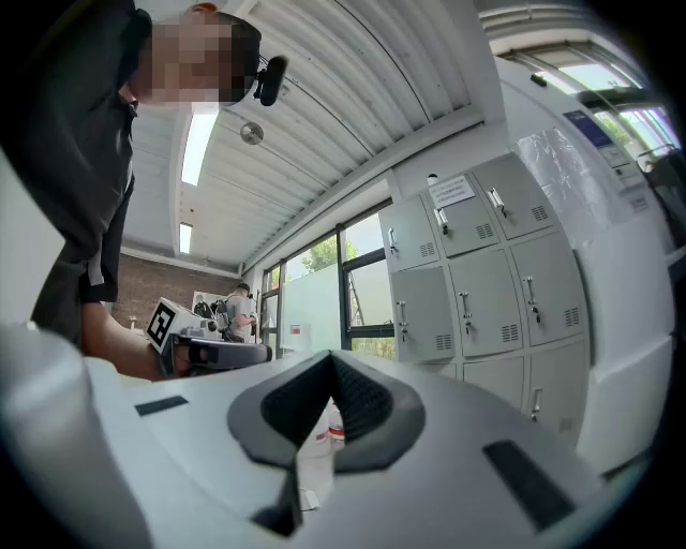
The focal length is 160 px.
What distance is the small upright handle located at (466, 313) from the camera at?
2.0 ft.

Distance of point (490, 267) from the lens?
1.9 ft.

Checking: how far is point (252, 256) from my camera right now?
11.9 ft.

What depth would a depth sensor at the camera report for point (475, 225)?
2.1 ft.

